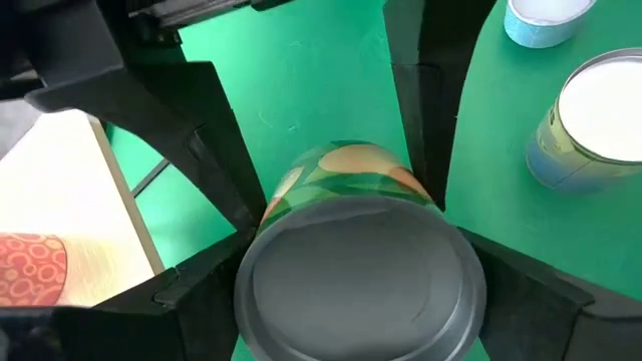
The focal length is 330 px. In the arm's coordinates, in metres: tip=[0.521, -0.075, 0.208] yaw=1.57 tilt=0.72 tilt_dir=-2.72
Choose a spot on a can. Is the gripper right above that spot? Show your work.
Can: pixel (362, 285)
Going straight down, the gripper lands at: (354, 240)
Gap right in the image: about 0.007 m
Gap up in the image: about -0.014 m
Image right, in the arm's axes = (cos(yaw), sin(yaw)) = (cos(1.57), sin(1.57)) = (0.001, 1.000)
Image up, in the arm's axes = (-sin(yaw), cos(yaw)) = (-1.000, 0.001)
Move = gap right * image right + gap up * image up = 0.007 * (0.001, 1.000) + (-0.014) * (-1.000, 0.001) = (0.014, 0.007) m
Goal = tip + move = (0.521, -0.075) + (0.014, 0.007) = (0.535, -0.068) m
Distance to move = sqrt(0.014^2 + 0.007^2) = 0.016 m
Lined up (within 0.02 m)? 0.016 < 0.02, so yes
